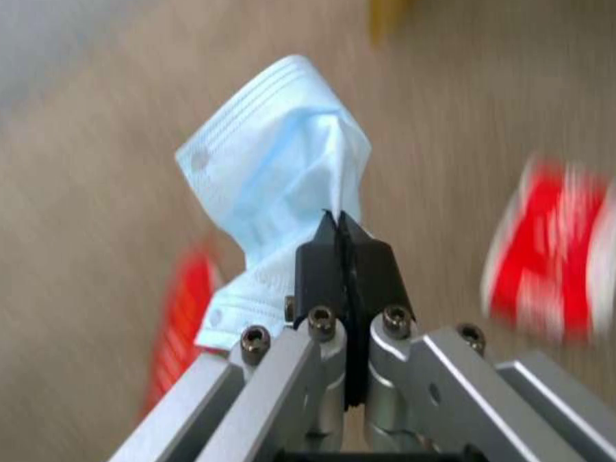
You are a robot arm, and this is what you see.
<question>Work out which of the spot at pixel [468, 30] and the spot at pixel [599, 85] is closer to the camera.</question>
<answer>The spot at pixel [599, 85].</answer>
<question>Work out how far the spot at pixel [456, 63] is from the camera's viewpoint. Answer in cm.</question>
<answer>~42.5 cm.</answer>
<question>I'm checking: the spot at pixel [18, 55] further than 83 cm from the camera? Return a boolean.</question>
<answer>False</answer>
